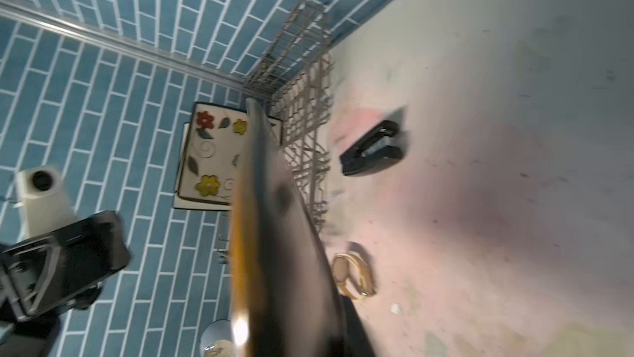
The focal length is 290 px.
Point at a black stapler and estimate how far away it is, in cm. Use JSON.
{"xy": [372, 154], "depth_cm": 38.8}
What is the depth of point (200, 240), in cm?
78.1
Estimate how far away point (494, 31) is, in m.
0.299
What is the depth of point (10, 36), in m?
0.646
